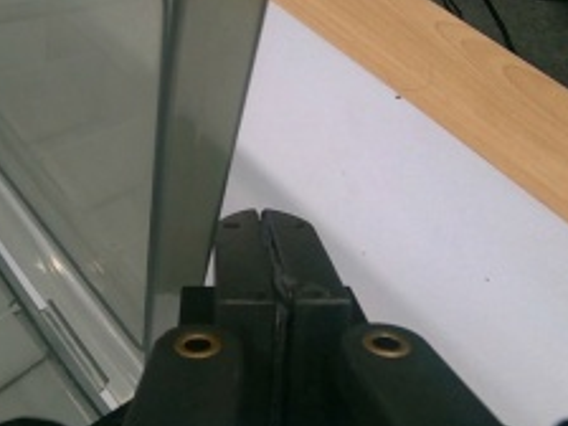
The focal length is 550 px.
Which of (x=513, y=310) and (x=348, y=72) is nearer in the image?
(x=513, y=310)

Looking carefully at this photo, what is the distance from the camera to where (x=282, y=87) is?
0.271 m

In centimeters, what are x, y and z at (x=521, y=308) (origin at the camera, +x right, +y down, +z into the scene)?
(9.0, 3.7, 22.3)

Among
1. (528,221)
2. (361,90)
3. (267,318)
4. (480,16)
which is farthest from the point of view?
(480,16)

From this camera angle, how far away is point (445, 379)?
6.6 centimetres

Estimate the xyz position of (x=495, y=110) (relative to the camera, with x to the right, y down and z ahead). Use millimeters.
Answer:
(110, -54, 307)

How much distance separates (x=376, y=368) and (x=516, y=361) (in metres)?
0.165

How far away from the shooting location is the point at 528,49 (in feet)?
4.618

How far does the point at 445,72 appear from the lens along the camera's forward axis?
319mm

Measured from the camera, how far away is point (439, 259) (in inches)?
9.05

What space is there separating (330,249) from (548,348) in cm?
8.6

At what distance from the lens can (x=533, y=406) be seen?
203 millimetres

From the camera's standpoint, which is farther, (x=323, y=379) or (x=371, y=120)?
(x=371, y=120)

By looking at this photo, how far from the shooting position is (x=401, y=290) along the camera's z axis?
0.721ft

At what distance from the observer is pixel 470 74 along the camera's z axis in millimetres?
321

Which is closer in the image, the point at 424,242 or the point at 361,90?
the point at 424,242

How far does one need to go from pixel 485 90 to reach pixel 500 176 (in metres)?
0.078

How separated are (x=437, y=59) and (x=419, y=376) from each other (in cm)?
28.7

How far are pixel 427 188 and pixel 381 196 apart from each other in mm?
21

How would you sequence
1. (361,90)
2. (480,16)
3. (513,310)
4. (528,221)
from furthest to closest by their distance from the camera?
(480,16) → (361,90) → (528,221) → (513,310)

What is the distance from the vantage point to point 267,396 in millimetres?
78

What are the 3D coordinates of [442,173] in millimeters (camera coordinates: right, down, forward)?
(69, -17, 254)

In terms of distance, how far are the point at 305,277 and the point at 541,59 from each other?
1481 millimetres
